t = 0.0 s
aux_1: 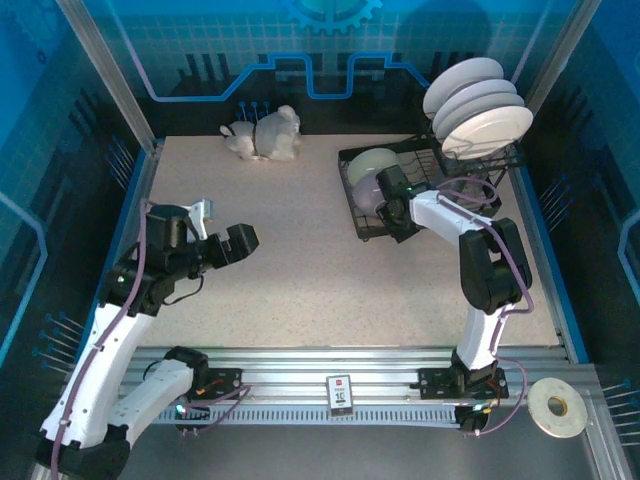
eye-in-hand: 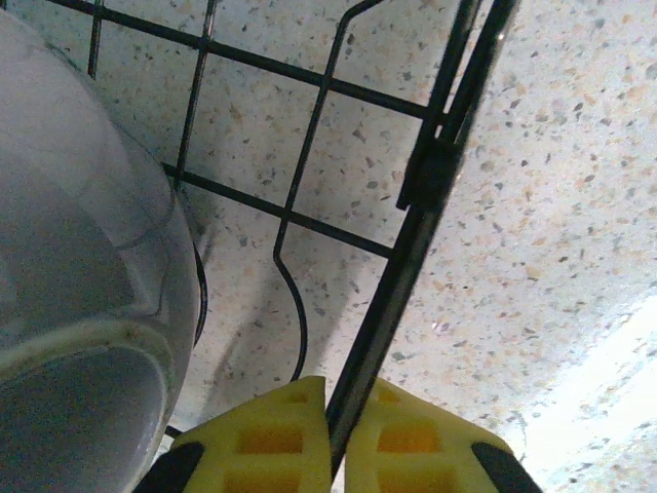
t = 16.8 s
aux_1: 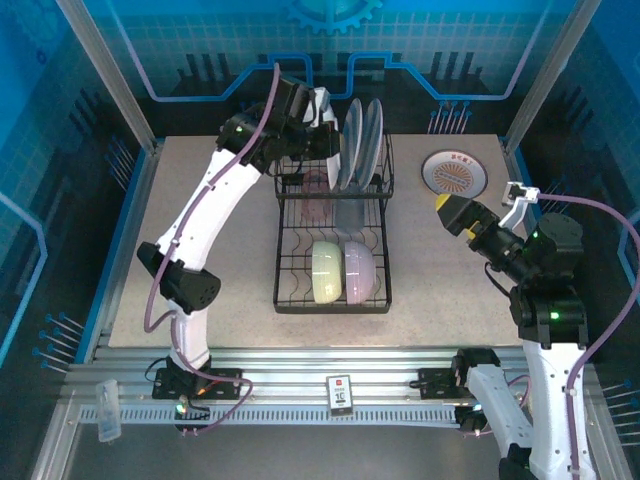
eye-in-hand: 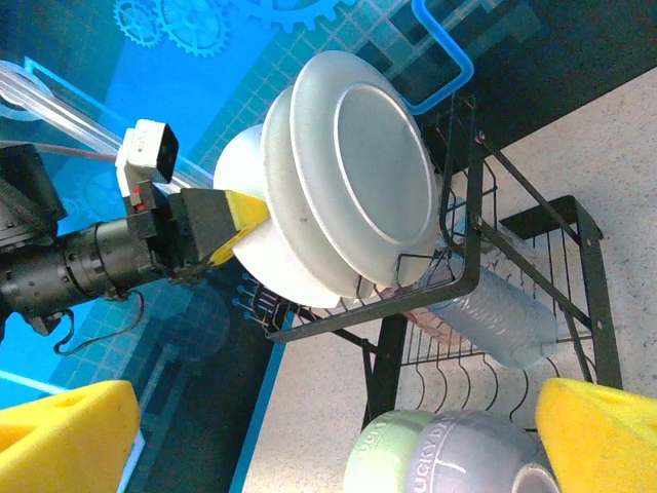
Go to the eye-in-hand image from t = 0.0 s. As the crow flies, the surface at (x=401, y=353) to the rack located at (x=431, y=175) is 87 millimeters.
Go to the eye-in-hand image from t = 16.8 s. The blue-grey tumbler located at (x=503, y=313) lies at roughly 398 millimeters from the camera.
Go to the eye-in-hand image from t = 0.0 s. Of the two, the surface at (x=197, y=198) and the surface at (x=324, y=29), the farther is the surface at (x=197, y=198).
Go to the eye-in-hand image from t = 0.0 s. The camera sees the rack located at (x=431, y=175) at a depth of 65 millimeters.
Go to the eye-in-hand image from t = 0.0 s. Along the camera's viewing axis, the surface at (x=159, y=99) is 141 millimeters out.
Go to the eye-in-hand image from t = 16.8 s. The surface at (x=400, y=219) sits 327 millimeters from the camera.
